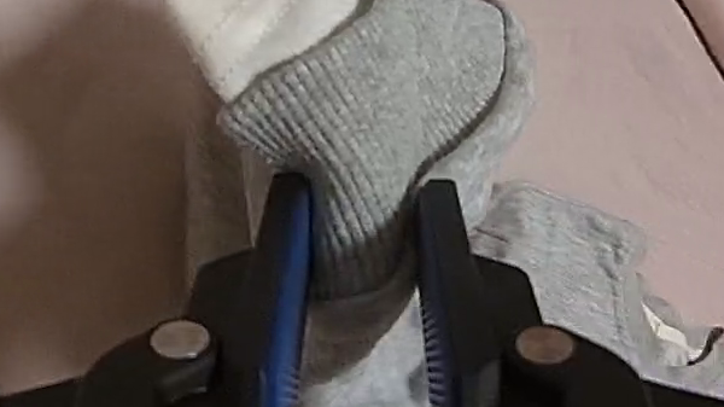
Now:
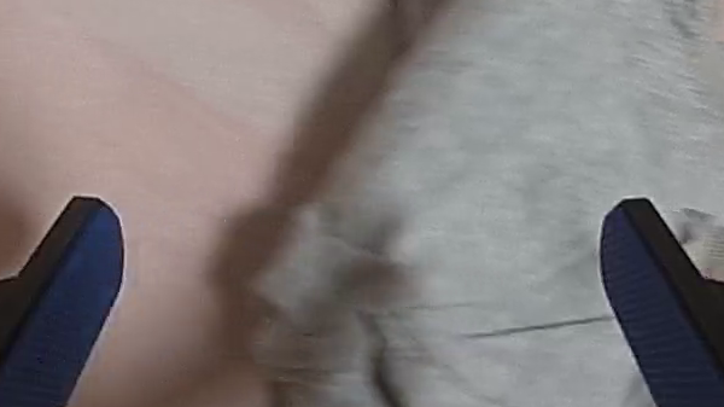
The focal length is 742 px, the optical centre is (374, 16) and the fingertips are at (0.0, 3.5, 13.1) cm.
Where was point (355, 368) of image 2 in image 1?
out of view
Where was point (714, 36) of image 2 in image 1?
[633, 273]
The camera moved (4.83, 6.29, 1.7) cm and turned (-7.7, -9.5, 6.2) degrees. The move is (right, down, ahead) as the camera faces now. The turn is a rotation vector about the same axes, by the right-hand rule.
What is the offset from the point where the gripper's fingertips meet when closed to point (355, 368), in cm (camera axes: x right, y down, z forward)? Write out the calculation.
Same point in image 1: out of view, so can't triangulate
Depth by eye ≈ 17.2 cm
Right of the camera ≈ -0.5 cm
Down from the camera ≈ 8.9 cm
Offset = (right, down, depth) - fingertips = (-0.5, 8.9, 17.2) - (0.0, 3.5, 13.1) = (-0.5, 5.4, 4.1) cm
Would closing now pinch that exact spot? no
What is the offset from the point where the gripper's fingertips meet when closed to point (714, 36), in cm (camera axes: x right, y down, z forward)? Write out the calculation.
Same point in image 1: (633, 273)
Lens distortion: too large to triangulate
Depth by eye ≈ 34.0 cm
Right of the camera ≈ 16.8 cm
Down from the camera ≈ 1.0 cm
Offset = (right, down, depth) - fingertips = (16.8, 1.0, 34.0) - (0.0, 3.5, 13.1) = (16.8, -2.5, 20.9) cm
Would closing now pinch that exact spot? no
